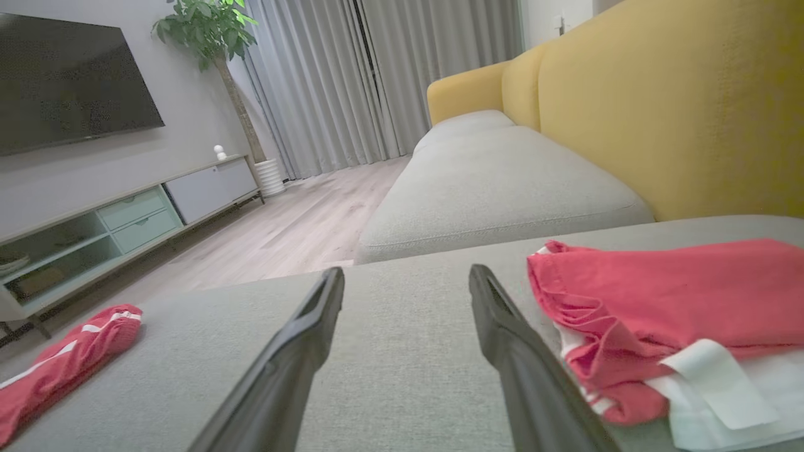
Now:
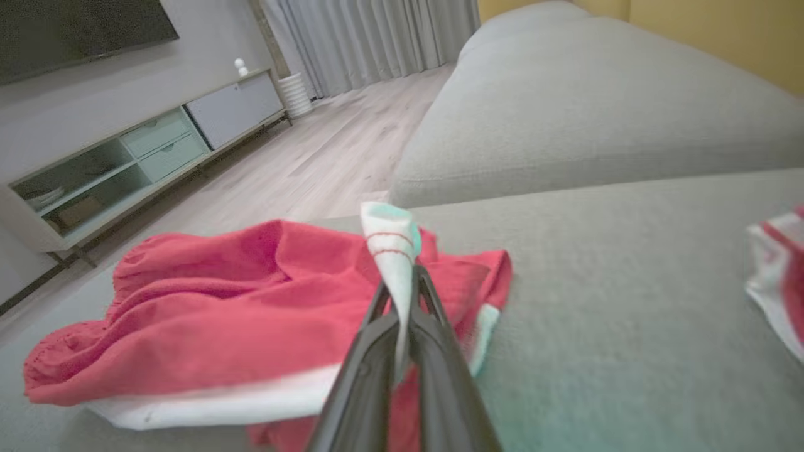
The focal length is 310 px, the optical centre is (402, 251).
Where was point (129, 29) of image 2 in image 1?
[118, 116]
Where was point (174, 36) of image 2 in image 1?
[160, 124]
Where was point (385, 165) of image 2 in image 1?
[352, 238]
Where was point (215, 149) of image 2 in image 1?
[188, 224]
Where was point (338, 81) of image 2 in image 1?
[309, 165]
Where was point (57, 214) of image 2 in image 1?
[18, 283]
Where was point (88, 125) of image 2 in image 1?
[64, 199]
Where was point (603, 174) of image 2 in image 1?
[501, 238]
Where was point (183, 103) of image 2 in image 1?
[162, 181]
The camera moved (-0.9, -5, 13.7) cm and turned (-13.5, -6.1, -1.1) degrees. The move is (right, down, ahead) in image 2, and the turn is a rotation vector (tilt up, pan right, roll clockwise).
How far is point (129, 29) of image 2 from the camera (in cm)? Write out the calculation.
In image 1: (118, 116)
Lens distortion: too large to triangulate
Depth by eye ≈ 180.6 cm
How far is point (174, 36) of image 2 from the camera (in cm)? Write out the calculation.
In image 1: (160, 124)
Lens distortion: too large to triangulate
Depth by eye ≈ 207.6 cm
